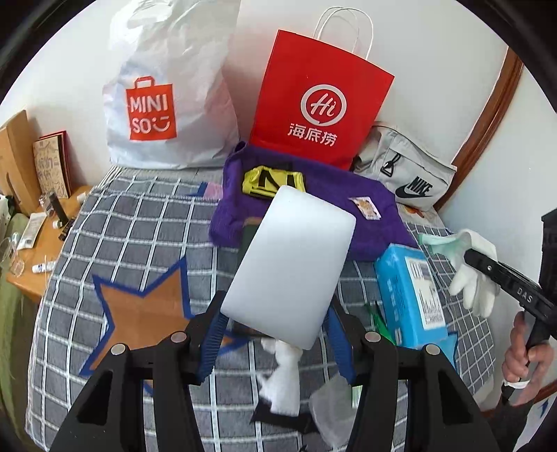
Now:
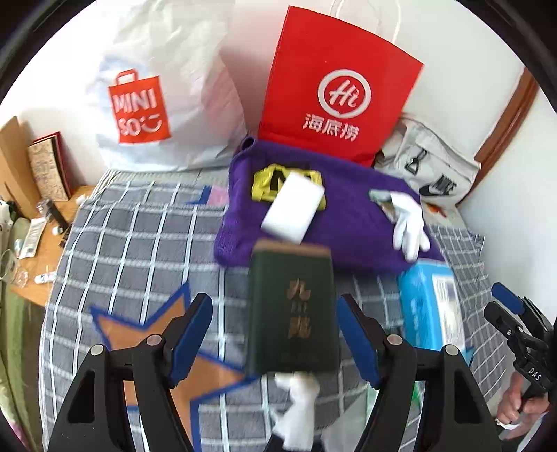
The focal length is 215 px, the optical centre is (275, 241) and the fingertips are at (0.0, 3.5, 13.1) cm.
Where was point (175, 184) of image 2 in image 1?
[176, 179]
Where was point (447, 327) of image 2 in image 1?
[423, 301]
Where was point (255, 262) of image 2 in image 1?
[244, 242]
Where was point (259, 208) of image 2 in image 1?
[249, 199]
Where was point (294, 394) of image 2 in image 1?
[279, 358]
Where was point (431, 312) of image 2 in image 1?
[406, 286]
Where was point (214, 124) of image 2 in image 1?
[213, 128]
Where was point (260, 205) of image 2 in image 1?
[249, 197]
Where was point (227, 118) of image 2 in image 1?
[224, 123]
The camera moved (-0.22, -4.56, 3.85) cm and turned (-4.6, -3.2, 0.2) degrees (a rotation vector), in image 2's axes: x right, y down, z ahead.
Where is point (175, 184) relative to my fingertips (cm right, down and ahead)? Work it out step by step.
Same point in image 1: (176, 179)
Lens distortion: too large to triangulate
Depth by eye ≈ 28.3 cm
Right of the camera ≈ -14.7 cm
Down from the camera ≈ -8.5 cm
From the fingertips = (right, down, depth) - fingertips = (-14.7, -8.5, 28.3) - (0.0, 3.5, 13.1) = (-14.7, -12.0, 15.2) cm
Is that point where the fingertips would close? no
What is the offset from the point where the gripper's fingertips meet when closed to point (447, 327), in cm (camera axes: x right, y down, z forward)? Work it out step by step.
Same point in image 1: (423, 301)
Lens distortion: too large to triangulate
Depth by eye ≈ 19.2 cm
Right of the camera ≈ 22.2 cm
Down from the camera ≈ 11.0 cm
From the fingertips = (right, down, depth) - fingertips = (22.2, 11.0, 19.2) - (0.0, 3.5, 13.1) = (22.2, 7.5, 6.1) cm
Is that point where the fingertips would close? no
